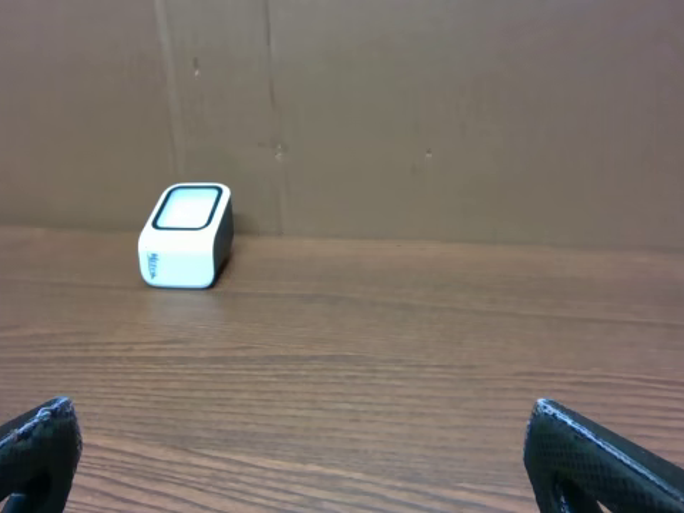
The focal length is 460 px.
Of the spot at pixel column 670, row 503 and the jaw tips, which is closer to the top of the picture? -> the jaw tips
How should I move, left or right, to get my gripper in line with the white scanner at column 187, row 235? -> left
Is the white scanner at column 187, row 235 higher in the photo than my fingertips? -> yes
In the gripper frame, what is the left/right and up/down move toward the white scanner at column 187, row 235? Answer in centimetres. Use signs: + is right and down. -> (-12.8, 12.4)
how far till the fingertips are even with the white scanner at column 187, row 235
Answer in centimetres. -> 40.6
